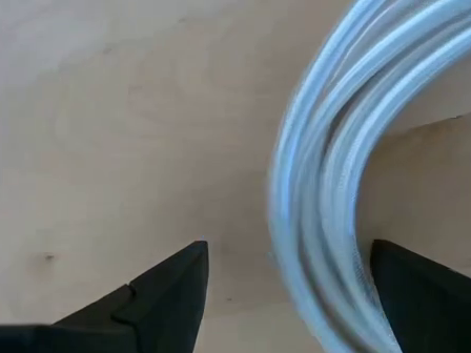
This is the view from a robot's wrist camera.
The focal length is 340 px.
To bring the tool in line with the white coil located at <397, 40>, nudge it right.
